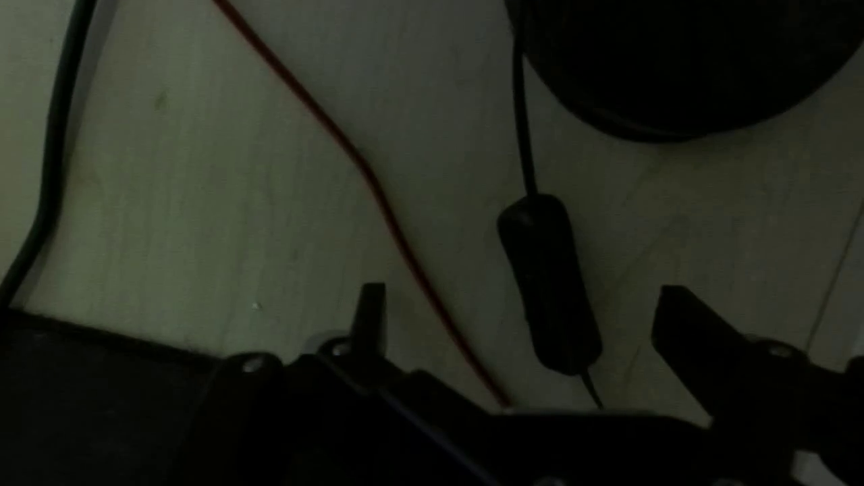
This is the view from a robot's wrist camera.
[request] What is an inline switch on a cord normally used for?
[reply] It is used to turn the device on the cord on or off.
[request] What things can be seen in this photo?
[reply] Cables, an inline switch, a dark round object, gripper fingers
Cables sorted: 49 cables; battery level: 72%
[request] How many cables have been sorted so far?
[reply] 49 cables
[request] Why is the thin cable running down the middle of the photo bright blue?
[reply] It isn't blue; the thin cable down the middle is reddish-brown.
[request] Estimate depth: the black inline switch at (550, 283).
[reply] Around 15.3 cm.
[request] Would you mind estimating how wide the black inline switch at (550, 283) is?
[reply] Around 1.9 cm.
